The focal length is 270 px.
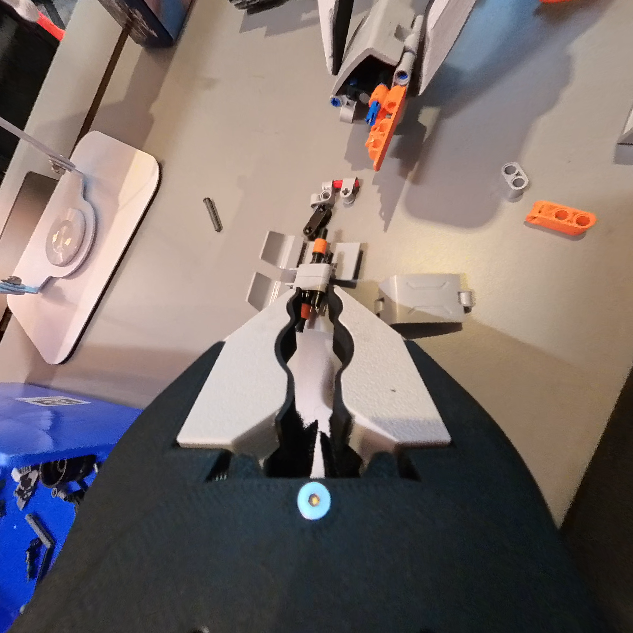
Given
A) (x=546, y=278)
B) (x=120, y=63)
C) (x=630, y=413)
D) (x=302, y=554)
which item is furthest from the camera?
(x=120, y=63)

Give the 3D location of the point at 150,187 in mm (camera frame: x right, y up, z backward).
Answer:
(-152, 119, -244)

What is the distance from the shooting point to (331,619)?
3.7 centimetres

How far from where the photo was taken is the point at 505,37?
0.485ft

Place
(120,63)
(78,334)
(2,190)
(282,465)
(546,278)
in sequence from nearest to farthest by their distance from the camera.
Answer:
1. (546,278)
2. (282,465)
3. (78,334)
4. (120,63)
5. (2,190)

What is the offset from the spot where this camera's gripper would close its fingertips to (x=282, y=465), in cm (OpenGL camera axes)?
(-2.0, -10.3, -0.3)

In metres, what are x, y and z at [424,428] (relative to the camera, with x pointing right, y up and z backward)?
(0.027, -0.028, -0.066)

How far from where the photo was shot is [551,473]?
113 millimetres

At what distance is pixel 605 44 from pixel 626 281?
11.9 centimetres

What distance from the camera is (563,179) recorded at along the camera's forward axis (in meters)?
0.127

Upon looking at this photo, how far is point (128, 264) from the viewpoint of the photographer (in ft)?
0.802

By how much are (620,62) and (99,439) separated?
0.294 metres

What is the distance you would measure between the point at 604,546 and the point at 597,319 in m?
0.085

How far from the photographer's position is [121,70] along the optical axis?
0.995ft

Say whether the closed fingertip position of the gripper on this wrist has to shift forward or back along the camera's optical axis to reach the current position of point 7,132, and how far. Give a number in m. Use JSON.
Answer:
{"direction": "forward", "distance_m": 0.767}

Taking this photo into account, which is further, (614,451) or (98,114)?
(98,114)

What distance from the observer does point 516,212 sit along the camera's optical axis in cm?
13.3

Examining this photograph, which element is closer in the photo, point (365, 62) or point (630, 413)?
point (630, 413)

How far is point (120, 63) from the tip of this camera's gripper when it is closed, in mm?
391

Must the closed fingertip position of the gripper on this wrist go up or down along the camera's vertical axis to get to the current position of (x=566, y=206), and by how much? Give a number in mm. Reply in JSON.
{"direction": "up", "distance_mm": 33}

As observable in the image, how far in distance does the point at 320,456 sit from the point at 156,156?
0.298 m

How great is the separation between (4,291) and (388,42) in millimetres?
381

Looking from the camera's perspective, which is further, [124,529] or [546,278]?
[546,278]

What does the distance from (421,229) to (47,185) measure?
448mm

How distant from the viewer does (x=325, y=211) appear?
16.5 cm

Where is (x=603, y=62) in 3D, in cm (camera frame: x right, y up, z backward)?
(13.9, 12.3, -12.8)

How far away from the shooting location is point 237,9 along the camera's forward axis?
24.1cm
